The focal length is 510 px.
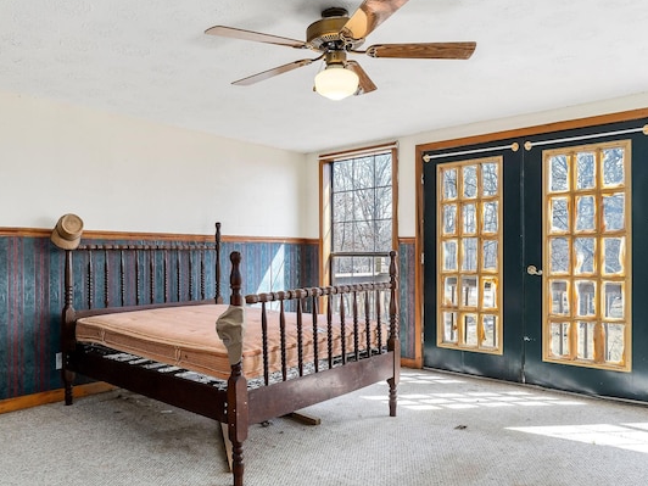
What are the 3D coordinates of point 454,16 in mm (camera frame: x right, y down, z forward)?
(638, -1107, 2518)

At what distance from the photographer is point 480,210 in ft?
15.1

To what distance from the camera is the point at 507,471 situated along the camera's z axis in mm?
2669

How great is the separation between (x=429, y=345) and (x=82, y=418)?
3.06m

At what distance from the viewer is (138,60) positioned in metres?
3.01

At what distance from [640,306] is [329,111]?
276 cm

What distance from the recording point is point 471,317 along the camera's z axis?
468 centimetres

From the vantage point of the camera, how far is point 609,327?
3.95 metres

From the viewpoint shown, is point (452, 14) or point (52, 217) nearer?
point (452, 14)

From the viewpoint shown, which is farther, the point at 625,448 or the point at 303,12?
the point at 625,448

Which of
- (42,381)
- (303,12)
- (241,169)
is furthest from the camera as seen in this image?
(241,169)

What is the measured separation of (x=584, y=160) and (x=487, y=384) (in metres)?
1.99

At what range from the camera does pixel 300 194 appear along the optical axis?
5.95m

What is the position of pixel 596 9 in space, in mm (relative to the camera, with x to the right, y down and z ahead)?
(1286, -1107, 2466)

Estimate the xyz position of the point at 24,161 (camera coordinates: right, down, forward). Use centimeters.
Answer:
(-221, -60, 367)

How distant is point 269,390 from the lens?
2653mm

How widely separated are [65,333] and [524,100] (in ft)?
12.7

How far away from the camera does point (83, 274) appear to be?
158 inches

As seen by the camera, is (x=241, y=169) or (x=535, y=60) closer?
(x=535, y=60)

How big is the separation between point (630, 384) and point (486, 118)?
2369 millimetres

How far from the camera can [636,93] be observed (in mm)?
3815

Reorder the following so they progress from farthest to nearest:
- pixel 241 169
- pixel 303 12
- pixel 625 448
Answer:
pixel 241 169 > pixel 625 448 > pixel 303 12

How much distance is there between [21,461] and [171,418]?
3.14 ft
